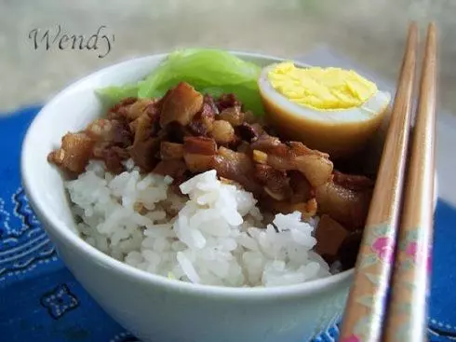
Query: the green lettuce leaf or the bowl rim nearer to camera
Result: I'd say the bowl rim.
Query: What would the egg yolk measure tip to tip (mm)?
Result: It measures roughly 37 mm.
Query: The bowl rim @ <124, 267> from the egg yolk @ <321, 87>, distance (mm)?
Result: Roughly 103 mm in a straight line.
